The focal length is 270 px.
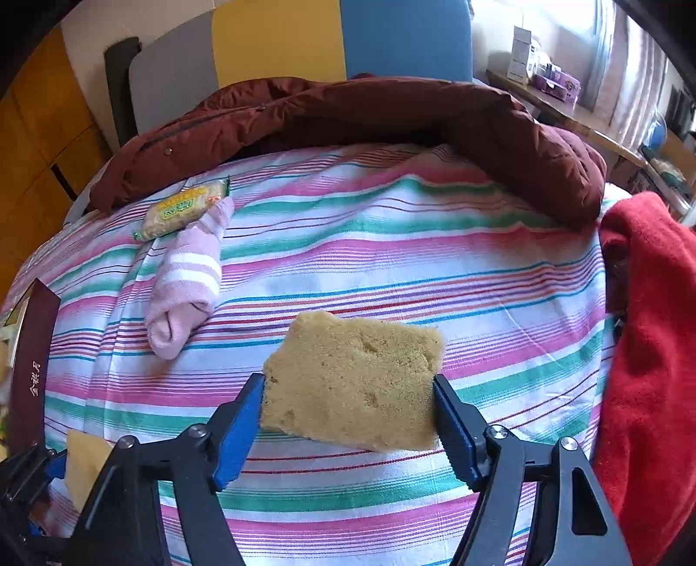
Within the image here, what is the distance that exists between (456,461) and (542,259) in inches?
7.54

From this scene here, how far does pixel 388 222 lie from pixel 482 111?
158mm

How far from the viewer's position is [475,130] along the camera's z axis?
0.207 m

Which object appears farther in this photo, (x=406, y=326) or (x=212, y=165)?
(x=212, y=165)

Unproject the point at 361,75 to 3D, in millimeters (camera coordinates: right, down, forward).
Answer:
(39, -607, 511)

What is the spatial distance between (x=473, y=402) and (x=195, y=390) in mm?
171

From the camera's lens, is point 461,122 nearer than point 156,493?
No

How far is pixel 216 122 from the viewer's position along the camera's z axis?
0.781ft

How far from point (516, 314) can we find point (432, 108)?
21.0 centimetres

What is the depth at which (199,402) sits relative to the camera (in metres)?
0.142

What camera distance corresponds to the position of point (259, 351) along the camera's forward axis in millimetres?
159

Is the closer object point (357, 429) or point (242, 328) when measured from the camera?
point (357, 429)

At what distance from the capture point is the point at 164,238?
21.7 cm

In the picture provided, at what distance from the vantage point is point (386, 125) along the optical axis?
0.807 feet

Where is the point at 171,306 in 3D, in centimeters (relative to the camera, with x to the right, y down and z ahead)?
(-10.7, 0.1, 13.9)

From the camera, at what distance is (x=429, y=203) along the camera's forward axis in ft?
0.717

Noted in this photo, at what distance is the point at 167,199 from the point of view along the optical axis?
0.722ft

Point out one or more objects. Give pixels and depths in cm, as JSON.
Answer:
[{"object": "pale sponge", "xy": [355, 383], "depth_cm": 11.1}]
